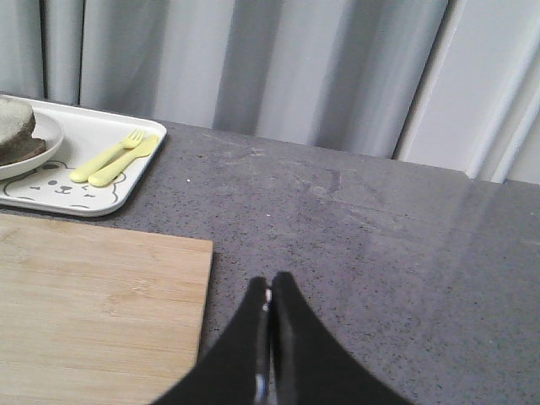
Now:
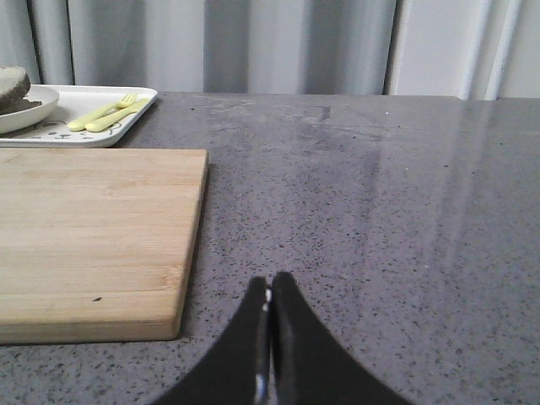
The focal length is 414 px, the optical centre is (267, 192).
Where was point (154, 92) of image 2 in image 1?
[163, 129]
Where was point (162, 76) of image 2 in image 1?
[172, 102]
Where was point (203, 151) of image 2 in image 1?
[209, 243]
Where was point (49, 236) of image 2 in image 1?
[43, 382]
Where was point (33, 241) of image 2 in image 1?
[26, 389]
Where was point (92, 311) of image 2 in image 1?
out of view
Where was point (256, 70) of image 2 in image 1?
[270, 113]
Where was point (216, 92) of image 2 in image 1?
[226, 131]
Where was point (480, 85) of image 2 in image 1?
[491, 163]
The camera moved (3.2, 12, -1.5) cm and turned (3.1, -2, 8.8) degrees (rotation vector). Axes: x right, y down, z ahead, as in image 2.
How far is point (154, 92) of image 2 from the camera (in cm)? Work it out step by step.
In image 1: (163, 129)
Lens distortion: small
With the camera's turn undone = (163, 129) rotated by (-3.1, 2, -8.8) degrees = (172, 167)
Parallax in y = 167 - 92 = 75 px
Pixels from centre = 167 - 192 = -25 px
Depth = (focal length * move down - pixels from centre * move ahead) / parallax = (414 * 12 - (-25) * (-1.5)) / 75 = (4968 - 37.5) / 75 = 4930.5 / 75 = 65.7 cm
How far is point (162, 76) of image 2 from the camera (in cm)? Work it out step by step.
In image 1: (172, 102)
Lens distortion: small
With the camera's turn undone = (172, 102) rotated by (-3.1, 2, -8.8) degrees = (177, 140)
Parallax in y = 140 - 76 = 64 px
Pixels from centre = 140 - 192 = -52 px
Depth = (focal length * move down - pixels from centre * move ahead) / parallax = (414 * 12 - (-52) * (-1.5)) / 64 = (4968 - 78) / 64 = 4890 / 64 = 76.4 cm
